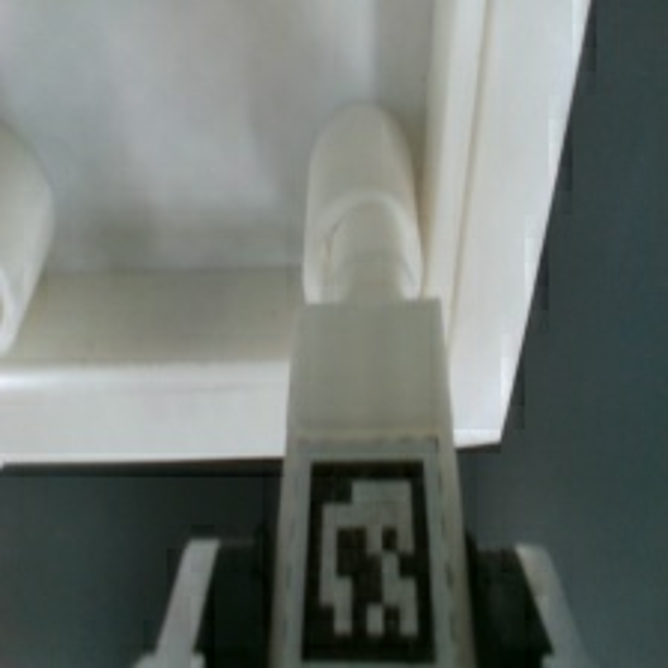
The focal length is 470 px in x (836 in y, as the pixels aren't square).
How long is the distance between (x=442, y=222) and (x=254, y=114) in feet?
0.19

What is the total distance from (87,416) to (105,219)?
0.121 ft

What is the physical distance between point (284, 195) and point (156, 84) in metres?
0.04

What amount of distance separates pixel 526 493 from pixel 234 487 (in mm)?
135

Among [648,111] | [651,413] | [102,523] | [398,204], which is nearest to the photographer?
[398,204]

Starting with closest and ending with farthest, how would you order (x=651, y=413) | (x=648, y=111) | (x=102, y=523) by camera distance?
(x=648, y=111) → (x=651, y=413) → (x=102, y=523)

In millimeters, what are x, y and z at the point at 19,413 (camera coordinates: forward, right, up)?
(155, -105, -16)

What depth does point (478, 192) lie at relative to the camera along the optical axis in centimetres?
12.0

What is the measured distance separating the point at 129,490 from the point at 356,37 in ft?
0.52

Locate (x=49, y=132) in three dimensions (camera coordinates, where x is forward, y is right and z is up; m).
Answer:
(0.143, -0.088, 0.033)

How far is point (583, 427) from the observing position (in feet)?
0.66

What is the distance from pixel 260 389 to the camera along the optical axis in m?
0.15

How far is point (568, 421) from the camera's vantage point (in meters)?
0.20

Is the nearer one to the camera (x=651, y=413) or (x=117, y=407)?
(x=117, y=407)

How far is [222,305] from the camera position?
0.518ft

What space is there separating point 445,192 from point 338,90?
0.124ft

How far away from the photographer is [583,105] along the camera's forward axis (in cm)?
14.2

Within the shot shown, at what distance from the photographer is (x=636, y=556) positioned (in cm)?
24.0

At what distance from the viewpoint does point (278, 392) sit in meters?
0.15

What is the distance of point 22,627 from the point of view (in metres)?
0.27

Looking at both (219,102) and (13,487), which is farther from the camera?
(13,487)

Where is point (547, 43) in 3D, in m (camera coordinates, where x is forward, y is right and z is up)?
(0.105, 0.046, 0.036)

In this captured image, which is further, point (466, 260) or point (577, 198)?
point (577, 198)
